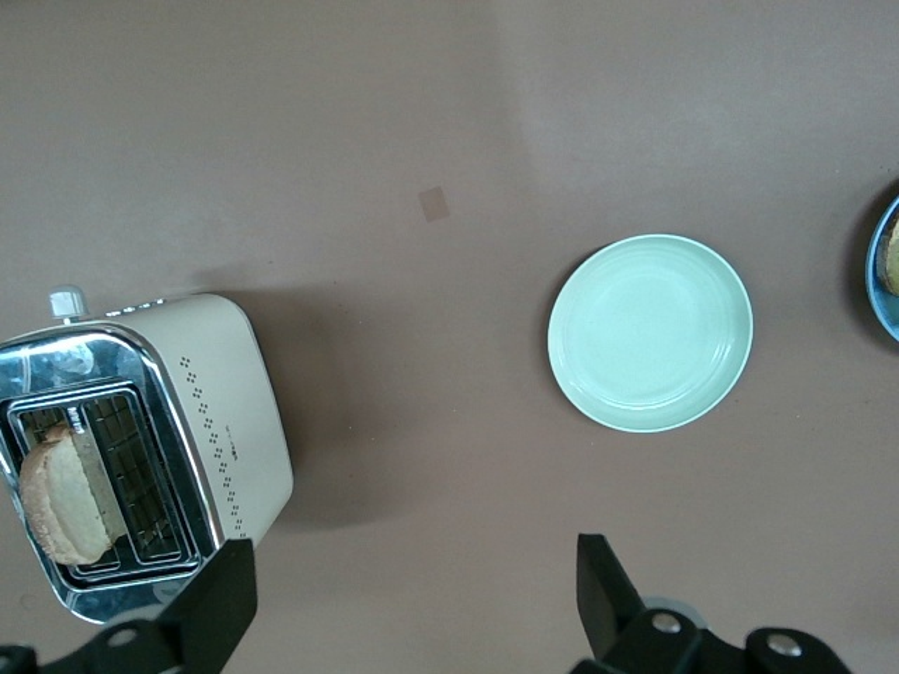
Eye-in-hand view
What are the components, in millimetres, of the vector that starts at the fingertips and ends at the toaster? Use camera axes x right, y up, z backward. -205, 35, -233
